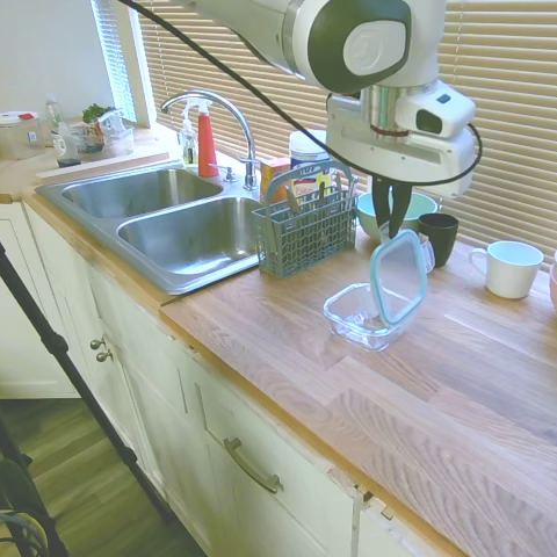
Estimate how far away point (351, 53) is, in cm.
40.1
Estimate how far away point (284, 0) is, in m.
0.423
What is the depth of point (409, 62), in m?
0.460
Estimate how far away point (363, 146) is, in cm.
57.6
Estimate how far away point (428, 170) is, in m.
0.535
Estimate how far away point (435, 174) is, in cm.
53.3
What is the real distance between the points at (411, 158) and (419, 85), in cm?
8.7
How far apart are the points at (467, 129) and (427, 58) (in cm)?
9.0
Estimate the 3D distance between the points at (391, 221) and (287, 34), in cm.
28.2
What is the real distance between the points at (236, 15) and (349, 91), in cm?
14.0
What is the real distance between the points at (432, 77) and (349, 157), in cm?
15.4
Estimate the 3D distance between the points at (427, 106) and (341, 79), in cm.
11.4
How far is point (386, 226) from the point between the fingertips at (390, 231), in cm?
1.2
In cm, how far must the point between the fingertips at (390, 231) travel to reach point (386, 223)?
1.8
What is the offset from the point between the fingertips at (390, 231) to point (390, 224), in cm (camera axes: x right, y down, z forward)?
-0.3, -0.7, -2.3
